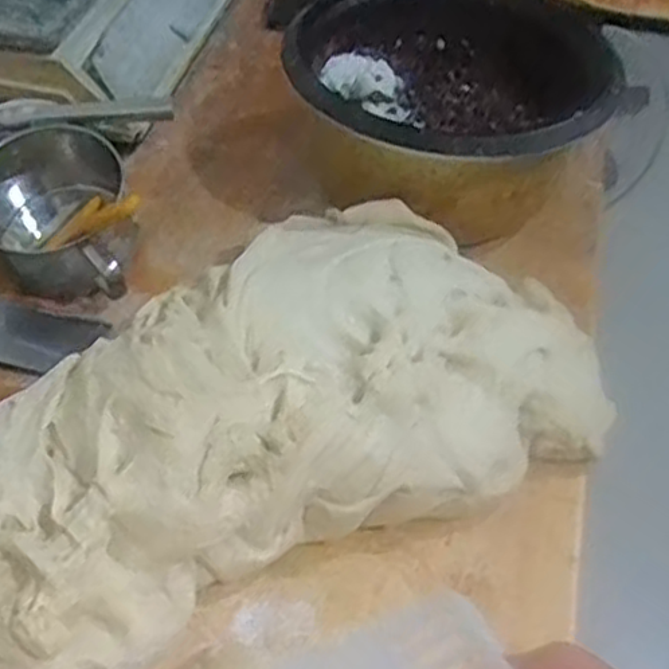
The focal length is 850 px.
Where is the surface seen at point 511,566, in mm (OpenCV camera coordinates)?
(131, 172, 627)

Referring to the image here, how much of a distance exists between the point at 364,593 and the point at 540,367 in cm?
22.8

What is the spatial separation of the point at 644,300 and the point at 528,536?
54.65 inches

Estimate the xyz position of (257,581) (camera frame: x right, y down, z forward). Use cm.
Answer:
(-5.6, 17.8, 60.3)

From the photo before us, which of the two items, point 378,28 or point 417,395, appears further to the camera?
point 378,28

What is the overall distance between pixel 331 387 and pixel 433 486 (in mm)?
102

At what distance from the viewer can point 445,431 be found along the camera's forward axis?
0.611 metres

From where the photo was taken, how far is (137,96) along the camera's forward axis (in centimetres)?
86.5

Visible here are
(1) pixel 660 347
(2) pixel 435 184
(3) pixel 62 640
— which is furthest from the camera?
(1) pixel 660 347

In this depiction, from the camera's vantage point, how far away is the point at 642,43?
1332mm

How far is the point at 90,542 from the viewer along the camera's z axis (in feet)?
1.662

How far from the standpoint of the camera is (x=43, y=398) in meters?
0.589

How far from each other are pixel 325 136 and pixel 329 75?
3.42 inches

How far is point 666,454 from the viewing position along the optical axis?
2.171 m

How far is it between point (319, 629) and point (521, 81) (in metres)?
0.558

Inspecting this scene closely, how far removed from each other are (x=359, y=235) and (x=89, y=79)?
33.1cm

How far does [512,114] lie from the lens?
0.842 metres

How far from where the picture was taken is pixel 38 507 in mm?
531

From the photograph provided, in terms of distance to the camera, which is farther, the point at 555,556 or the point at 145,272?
the point at 145,272

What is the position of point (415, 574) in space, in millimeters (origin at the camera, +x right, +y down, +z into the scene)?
(59, 175, 613)

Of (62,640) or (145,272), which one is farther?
(145,272)

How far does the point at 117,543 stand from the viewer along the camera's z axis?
1.722ft

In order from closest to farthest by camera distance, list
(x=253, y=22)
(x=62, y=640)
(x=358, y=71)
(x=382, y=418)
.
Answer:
(x=62, y=640) < (x=382, y=418) < (x=358, y=71) < (x=253, y=22)
